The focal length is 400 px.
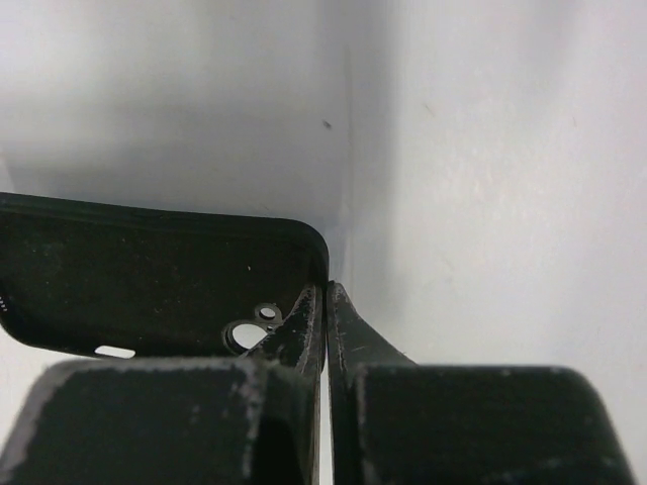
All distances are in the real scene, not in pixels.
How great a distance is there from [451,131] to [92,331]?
0.189 meters

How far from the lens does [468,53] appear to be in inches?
5.05

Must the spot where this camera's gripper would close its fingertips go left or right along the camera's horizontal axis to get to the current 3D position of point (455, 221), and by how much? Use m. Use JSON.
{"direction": "right", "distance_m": 0.051}

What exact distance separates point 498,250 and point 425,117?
0.060 m

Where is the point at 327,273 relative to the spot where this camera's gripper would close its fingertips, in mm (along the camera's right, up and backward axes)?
(1, 6, -10)

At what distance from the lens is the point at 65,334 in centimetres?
19.8

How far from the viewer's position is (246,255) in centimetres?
16.2

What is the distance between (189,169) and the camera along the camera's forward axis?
6.39 inches

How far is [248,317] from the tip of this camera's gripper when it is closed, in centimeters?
4.7

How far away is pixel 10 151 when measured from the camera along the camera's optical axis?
0.173 m

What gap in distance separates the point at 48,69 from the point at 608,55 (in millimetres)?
200

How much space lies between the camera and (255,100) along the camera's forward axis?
0.146 metres

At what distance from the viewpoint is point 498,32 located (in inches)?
4.90

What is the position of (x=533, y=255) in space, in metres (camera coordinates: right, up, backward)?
(0.081, -0.004, -0.154)

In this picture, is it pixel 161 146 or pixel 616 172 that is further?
pixel 161 146

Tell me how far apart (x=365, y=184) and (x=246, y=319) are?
0.264 feet

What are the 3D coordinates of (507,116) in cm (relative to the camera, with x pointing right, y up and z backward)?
(6.2, 4.4, -13.4)

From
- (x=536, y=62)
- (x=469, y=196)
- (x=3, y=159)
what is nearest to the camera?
(x=536, y=62)

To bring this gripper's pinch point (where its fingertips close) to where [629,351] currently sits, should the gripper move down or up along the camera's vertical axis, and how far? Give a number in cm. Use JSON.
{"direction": "down", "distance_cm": 2.8}

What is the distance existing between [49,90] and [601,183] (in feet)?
0.701

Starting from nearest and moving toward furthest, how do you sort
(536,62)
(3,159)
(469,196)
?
(536,62) < (469,196) < (3,159)

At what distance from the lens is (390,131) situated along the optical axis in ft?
0.469

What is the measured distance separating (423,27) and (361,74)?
24mm

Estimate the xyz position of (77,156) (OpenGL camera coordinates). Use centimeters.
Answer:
(-10.8, 3.8, -16.8)

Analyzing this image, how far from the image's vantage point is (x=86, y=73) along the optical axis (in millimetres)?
152

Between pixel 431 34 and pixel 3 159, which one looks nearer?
pixel 431 34
